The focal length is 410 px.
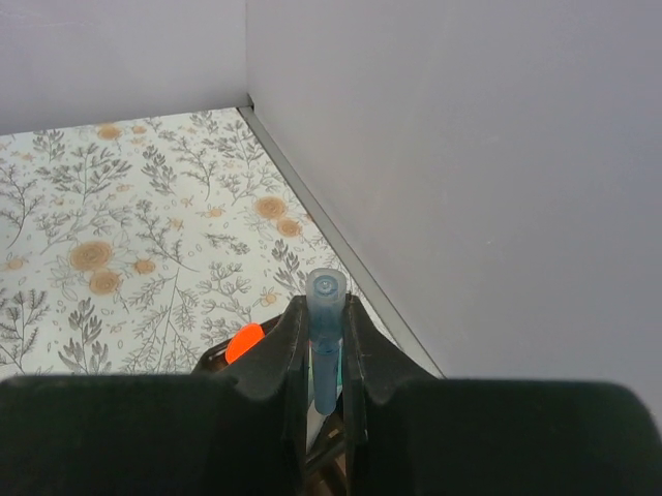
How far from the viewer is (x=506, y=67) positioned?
0.913 feet

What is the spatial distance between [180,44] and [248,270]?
0.378m

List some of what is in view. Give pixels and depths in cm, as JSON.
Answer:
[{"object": "blue-grey pen", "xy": [325, 336], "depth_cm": 13.6}]

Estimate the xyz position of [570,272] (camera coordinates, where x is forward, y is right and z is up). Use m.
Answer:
(0.276, 0.164, -0.014)

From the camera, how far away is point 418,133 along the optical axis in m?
0.366

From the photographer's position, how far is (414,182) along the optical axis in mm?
385

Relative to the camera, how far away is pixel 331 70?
1.488ft

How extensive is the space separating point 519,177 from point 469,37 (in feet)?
0.359

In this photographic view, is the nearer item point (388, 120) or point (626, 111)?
point (626, 111)

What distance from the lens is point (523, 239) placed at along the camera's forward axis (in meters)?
0.301

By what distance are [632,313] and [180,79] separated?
2.085ft

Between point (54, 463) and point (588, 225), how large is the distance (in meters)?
0.296

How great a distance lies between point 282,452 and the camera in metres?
0.062

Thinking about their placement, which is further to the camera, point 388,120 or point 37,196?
point 37,196

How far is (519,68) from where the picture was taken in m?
0.270

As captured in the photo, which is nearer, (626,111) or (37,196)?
(626,111)

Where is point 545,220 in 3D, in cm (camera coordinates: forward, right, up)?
(28.2, 15.0, 2.2)

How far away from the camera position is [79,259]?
0.407 m
